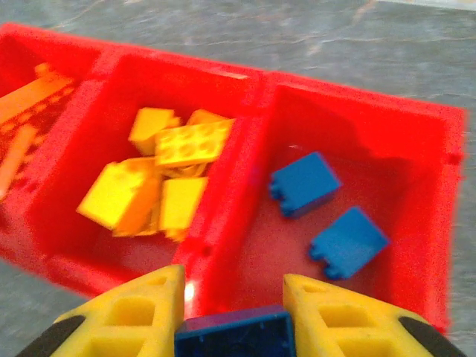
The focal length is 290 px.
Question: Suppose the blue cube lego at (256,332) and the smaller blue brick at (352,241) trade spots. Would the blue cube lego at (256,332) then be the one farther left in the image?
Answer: no

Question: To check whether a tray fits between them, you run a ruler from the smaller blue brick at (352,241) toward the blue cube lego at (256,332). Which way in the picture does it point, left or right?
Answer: left

